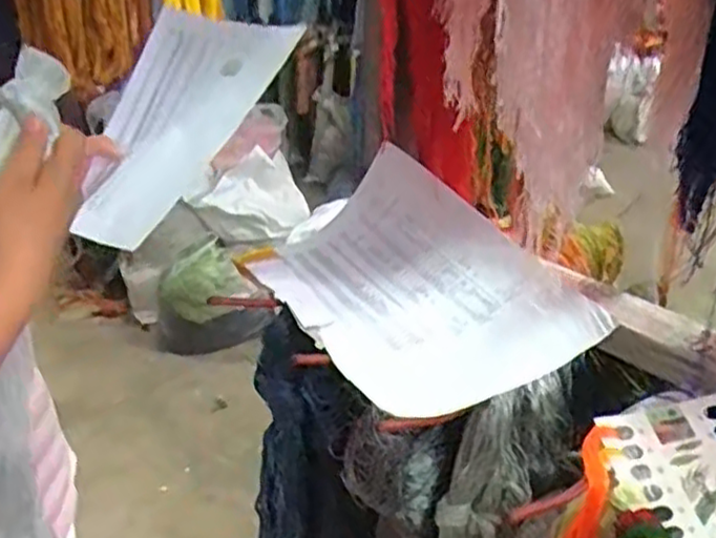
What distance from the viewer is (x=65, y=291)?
106.73 inches

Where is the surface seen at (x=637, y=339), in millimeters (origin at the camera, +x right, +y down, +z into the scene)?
(208, 53, 562)

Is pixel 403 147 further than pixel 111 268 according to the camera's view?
No

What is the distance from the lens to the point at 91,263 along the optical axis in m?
2.606

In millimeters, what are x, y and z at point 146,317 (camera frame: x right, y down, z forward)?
(-696, 161, 2491)

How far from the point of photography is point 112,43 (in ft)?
8.359

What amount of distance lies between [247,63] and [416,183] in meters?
0.258

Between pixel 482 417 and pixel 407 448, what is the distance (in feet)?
0.257

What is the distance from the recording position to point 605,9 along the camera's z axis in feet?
1.557

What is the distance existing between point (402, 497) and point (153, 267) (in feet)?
6.470

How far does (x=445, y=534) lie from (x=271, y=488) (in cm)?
18.9

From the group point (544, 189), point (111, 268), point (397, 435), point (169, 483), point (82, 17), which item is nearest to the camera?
point (544, 189)

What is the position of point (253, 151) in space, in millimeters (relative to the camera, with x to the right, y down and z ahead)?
(-355, -398, 2571)

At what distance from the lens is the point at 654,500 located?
46.6 cm

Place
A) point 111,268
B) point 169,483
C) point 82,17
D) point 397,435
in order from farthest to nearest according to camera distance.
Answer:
point 111,268
point 82,17
point 169,483
point 397,435

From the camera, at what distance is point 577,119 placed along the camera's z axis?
1.673 ft

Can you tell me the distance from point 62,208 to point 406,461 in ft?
1.095

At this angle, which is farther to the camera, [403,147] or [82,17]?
[82,17]

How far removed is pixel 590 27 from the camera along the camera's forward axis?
0.480 m

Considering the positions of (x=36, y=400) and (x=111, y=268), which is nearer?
(x=36, y=400)

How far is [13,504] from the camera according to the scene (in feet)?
2.191

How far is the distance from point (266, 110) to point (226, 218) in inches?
17.51

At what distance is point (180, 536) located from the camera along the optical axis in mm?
1890
